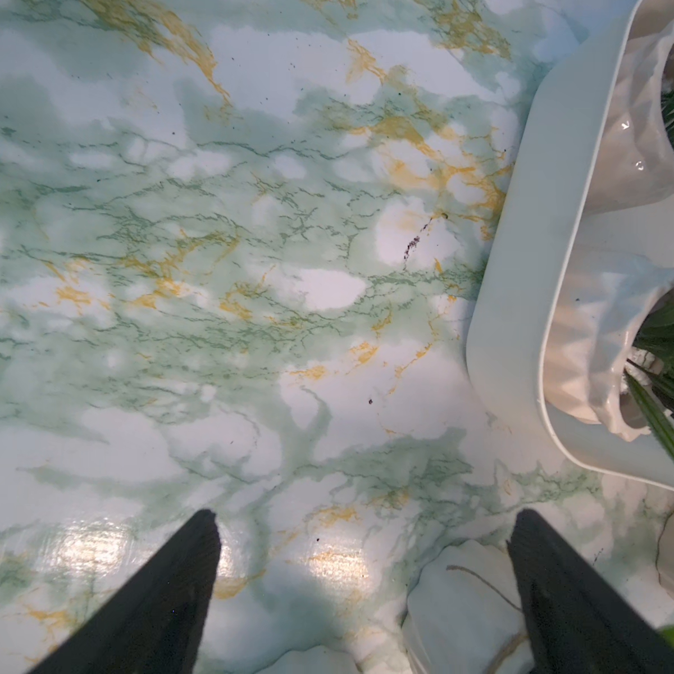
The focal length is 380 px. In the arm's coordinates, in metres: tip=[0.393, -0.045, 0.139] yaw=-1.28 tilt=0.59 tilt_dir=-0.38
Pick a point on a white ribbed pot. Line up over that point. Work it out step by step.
White ribbed pot: pixel (615, 286)
Spot straight below the gripper: (272, 410)
Gap right in the picture ≈ 0.161 m
Gap up in the picture ≈ 0.063 m
Picture right, in the arm's axes = (cos(yaw), sin(yaw)) = (cos(-1.28), sin(-1.28)) = (0.287, -0.958)
Picture up, in the arm's axes = (-sin(yaw), cos(yaw)) = (0.958, 0.287)
Move = gap right × picture right + gap up × picture up = 0.161 × (0.287, -0.958) + 0.063 × (0.958, 0.287) = (0.107, -0.136) m
Target = tip + move = (0.393, -0.045) + (0.107, -0.136) = (0.500, -0.181) m
Length of the move = √(0.107² + (-0.136)²) = 0.173 m
Already lined up (within 0.02 m)? 0.173 ≥ 0.02, so no
